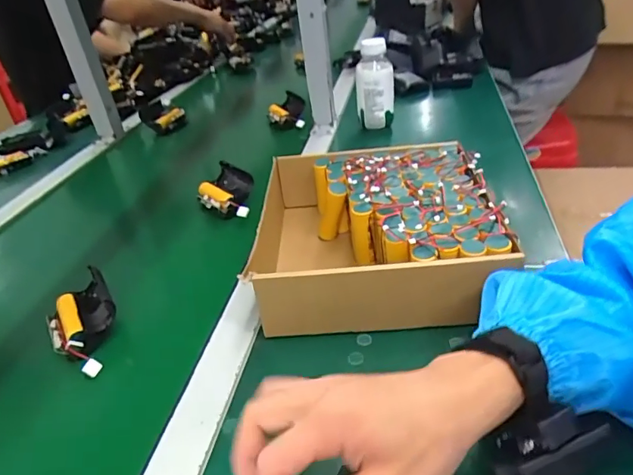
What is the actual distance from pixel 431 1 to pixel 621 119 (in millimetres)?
729

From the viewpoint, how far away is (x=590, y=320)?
0.28 metres

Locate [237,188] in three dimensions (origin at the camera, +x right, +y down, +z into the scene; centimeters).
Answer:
(-11.0, -6.8, 66.7)

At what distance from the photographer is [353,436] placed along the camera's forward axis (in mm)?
228

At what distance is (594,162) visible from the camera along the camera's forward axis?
5.399ft

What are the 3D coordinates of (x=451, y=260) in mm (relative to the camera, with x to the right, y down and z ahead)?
(110, 19, 390)

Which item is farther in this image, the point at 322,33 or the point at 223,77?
the point at 223,77

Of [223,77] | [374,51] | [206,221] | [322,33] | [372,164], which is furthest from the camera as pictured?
[223,77]

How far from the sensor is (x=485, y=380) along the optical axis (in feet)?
0.85

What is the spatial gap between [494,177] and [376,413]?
0.47 m

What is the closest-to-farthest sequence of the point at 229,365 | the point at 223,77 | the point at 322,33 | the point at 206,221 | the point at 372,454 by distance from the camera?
the point at 372,454 < the point at 229,365 < the point at 206,221 < the point at 322,33 < the point at 223,77

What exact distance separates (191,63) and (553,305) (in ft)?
4.13

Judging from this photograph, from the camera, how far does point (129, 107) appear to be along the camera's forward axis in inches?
43.64

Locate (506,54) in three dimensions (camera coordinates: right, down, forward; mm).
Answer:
(452, -438, 1139)

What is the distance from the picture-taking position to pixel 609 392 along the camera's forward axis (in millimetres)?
282

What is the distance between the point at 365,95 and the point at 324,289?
1.508ft

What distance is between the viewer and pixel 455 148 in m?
0.56

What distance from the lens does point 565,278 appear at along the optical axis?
1.069 ft

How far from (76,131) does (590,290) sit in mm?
1033

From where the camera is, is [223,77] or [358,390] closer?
[358,390]

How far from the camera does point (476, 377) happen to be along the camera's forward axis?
261mm

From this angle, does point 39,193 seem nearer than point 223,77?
Yes

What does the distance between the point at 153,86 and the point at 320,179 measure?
2.945 feet
